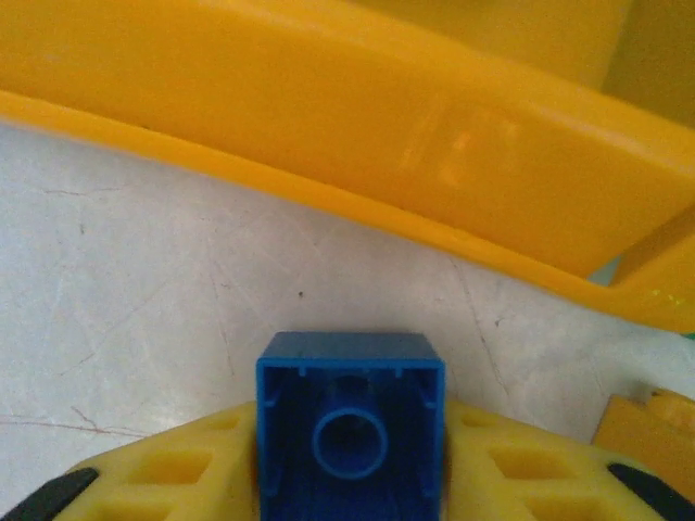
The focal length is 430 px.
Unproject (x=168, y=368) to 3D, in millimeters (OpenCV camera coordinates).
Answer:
(-39, 24, 95)

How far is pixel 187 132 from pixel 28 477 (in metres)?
0.097

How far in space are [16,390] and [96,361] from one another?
0.78 inches

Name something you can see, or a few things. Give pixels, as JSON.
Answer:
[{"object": "blue brick", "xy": [350, 418]}]

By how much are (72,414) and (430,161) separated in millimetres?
98

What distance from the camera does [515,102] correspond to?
4.3 cm

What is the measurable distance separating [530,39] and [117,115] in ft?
0.252

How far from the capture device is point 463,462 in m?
0.067

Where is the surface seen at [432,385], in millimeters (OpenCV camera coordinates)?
(16, 22, 75)

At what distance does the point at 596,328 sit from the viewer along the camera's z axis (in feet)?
0.305

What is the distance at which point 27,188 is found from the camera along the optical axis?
92mm

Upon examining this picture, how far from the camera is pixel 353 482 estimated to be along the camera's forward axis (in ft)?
0.280

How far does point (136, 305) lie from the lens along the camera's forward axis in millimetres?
94

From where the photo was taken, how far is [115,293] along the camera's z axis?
0.308 ft

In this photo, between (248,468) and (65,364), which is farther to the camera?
(65,364)

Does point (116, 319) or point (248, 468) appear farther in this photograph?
point (116, 319)

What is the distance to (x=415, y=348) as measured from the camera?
79 mm
